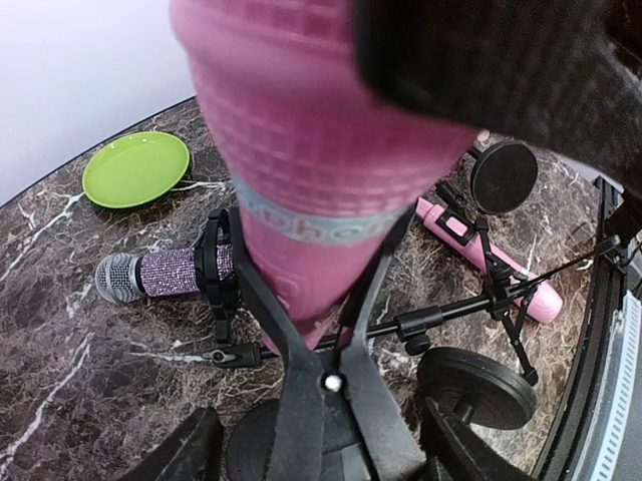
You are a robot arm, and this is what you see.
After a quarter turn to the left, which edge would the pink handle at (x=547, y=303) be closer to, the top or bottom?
Top.

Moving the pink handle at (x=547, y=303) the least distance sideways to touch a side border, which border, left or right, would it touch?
Right.

